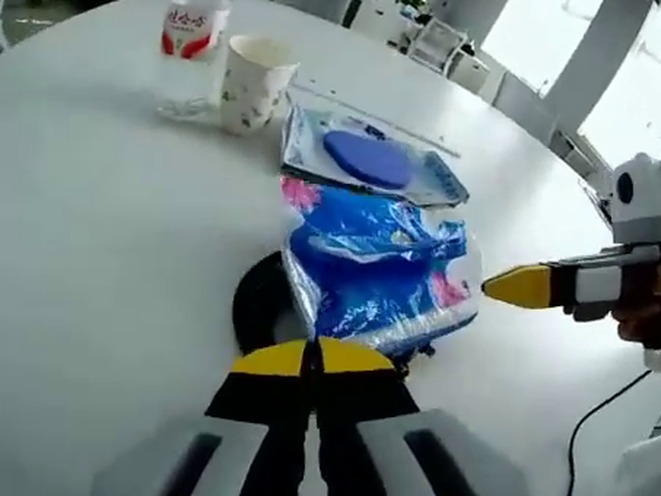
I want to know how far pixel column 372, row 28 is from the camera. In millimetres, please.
2416 mm
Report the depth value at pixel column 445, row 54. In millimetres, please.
2571 mm
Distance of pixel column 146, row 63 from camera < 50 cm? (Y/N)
Y
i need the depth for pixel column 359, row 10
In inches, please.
90.4 in
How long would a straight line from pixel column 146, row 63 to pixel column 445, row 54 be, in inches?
126.7 in
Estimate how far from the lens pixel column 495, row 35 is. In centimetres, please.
300.4 cm
